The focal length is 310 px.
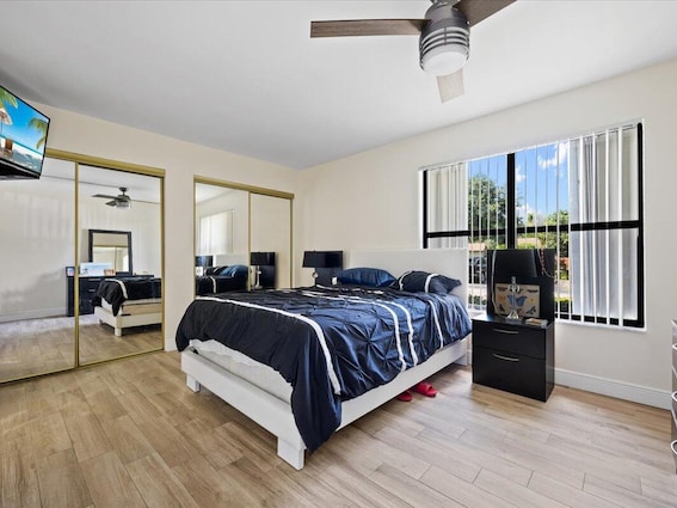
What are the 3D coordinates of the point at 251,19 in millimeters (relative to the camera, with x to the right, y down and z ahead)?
(-560, -1510, 2009)

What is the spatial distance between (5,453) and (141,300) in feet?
7.00

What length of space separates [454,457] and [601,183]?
2.61 meters

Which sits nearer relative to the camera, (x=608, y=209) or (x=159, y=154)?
(x=608, y=209)

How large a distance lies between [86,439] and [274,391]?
126 centimetres

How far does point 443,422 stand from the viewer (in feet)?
7.21

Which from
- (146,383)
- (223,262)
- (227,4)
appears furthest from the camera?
(223,262)

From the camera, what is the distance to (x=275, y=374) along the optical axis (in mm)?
1972

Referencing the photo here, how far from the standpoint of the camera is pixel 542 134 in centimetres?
295

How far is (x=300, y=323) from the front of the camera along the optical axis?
1.86m

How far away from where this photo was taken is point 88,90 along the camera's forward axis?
114 inches

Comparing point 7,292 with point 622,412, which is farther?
point 7,292

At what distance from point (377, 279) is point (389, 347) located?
5.23 ft

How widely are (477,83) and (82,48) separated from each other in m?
3.11

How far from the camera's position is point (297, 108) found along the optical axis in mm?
3208

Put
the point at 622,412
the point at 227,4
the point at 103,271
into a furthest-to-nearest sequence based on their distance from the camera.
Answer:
1. the point at 103,271
2. the point at 622,412
3. the point at 227,4

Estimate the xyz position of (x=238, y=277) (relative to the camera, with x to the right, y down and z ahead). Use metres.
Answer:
(-1.53, 0.37, 4.76)

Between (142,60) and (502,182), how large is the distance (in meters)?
3.44

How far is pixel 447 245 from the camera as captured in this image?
12.1ft

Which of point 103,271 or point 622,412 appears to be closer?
point 622,412

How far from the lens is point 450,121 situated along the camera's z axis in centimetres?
348

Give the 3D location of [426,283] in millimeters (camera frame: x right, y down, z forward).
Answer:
(969, 327, 3347)

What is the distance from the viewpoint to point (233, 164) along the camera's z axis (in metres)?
4.67
